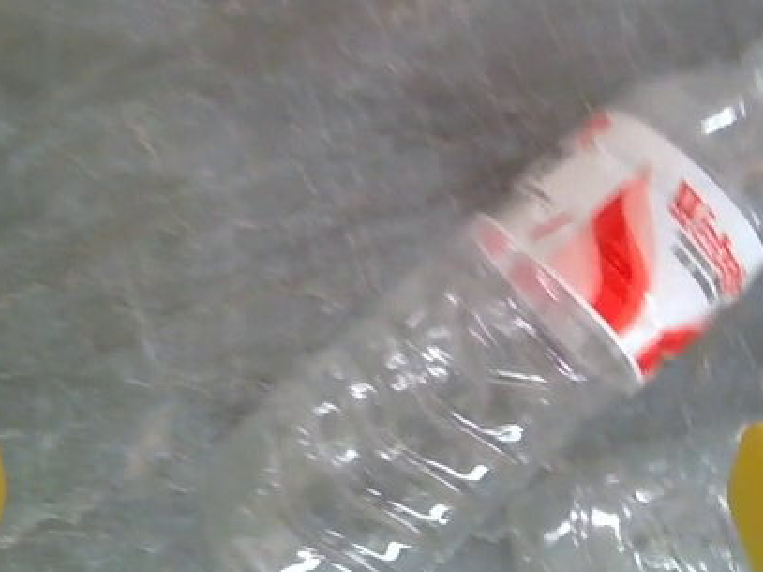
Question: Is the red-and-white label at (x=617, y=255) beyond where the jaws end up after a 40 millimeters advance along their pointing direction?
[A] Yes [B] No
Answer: [A]

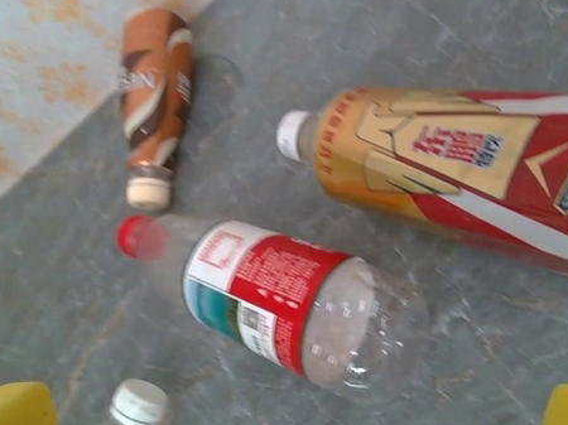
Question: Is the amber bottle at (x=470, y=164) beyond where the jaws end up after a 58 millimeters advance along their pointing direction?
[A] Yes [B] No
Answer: [A]

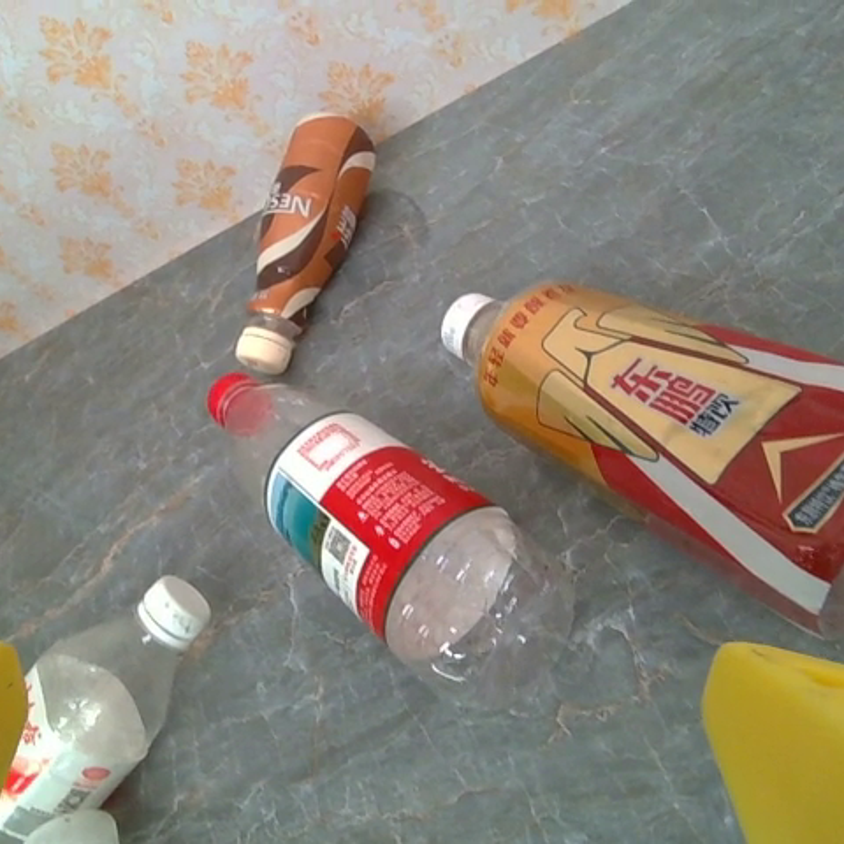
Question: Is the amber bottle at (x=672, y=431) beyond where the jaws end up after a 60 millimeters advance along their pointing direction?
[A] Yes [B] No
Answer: [A]

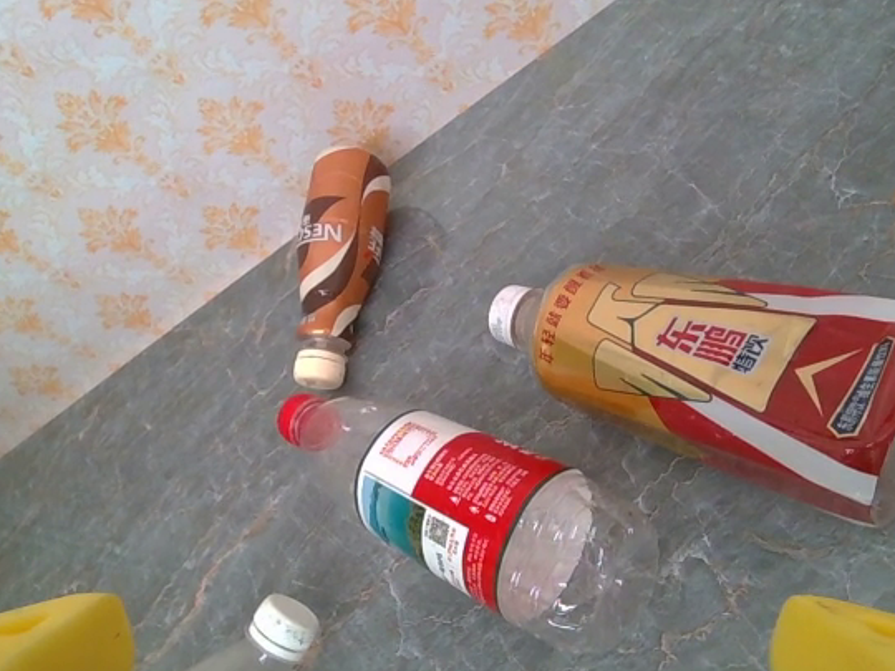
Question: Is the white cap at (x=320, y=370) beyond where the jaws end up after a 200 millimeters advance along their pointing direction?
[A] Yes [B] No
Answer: [A]

